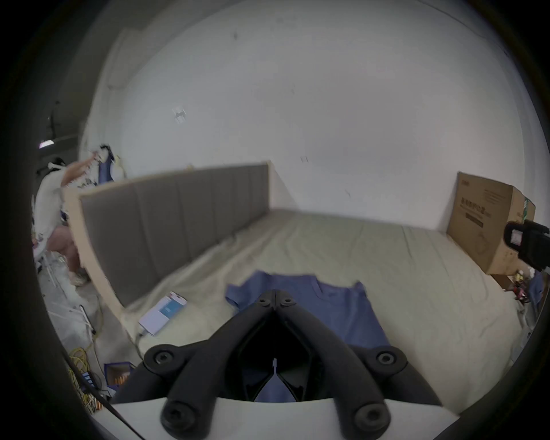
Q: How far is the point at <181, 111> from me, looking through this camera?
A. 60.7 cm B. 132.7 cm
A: B
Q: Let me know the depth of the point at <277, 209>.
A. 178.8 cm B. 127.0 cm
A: B
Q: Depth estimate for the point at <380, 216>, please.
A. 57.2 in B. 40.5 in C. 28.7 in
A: B
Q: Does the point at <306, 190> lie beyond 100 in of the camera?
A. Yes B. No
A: B
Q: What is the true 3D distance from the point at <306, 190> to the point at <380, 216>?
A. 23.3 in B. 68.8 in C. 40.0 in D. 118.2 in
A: A
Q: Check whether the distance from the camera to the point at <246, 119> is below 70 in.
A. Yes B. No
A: A
